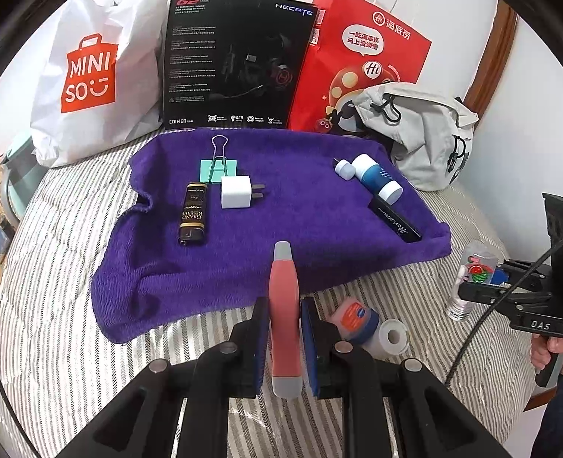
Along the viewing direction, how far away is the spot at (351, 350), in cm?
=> 7.0 centimetres
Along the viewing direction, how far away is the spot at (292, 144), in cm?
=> 30.6 centimetres
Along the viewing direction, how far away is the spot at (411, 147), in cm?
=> 30.4 centimetres
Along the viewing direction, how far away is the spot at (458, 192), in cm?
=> 42.4 centimetres
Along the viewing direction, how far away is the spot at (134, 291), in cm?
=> 12.1 centimetres
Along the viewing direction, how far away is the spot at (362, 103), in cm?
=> 31.1 centimetres
